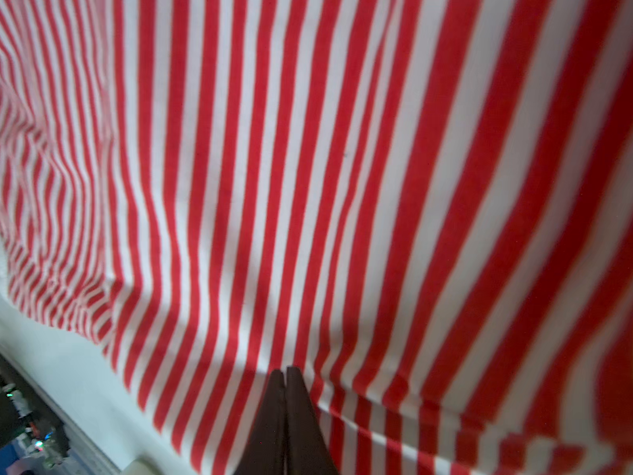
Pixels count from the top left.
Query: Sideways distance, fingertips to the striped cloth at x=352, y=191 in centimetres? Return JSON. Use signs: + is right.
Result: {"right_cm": 2}
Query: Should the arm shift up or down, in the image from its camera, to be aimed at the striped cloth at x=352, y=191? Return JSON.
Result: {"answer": "up"}
